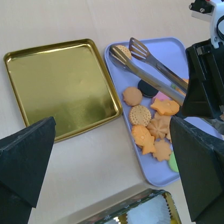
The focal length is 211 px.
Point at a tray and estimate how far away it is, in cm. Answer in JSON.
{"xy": [173, 54], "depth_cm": 51.7}
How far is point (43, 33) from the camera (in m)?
0.412
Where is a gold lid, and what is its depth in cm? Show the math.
Pixel: (60, 87)
Edge pixels: (17, 103), (107, 71)
Span in pixels = √((107 - 17)² + (103 - 71)²) = 96 px
True span ≈ 17.7 cm
Depth = focal length · true span / span in pixels = 211 · 17.7 / 96 = 38.9 cm
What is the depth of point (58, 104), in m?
0.378
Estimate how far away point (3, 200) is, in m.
0.086
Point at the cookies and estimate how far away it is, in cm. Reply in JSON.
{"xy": [154, 127], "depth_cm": 40.7}
